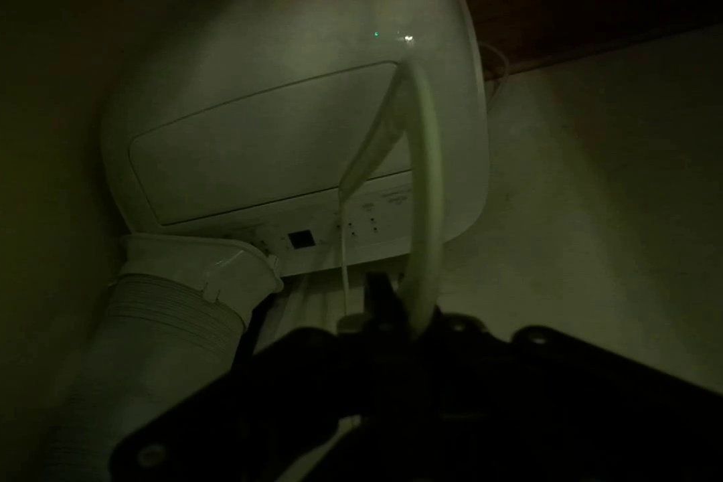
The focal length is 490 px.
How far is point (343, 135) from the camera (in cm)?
46.7
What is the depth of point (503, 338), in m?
0.534
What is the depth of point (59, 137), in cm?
53.3
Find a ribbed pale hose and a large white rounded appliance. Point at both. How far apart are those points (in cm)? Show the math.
Ribbed pale hose: at (164, 345), depth ≈ 48.3 cm
Large white rounded appliance: at (242, 111), depth ≈ 47.4 cm
Gap across the image ≈ 24.1 cm
Depth gap = 48.3 − 47.4 = 0.9 cm
Straight-line distance = √(gap across the image² + depth gap²) = √(24.1² + 0.9²) = 24.1 cm
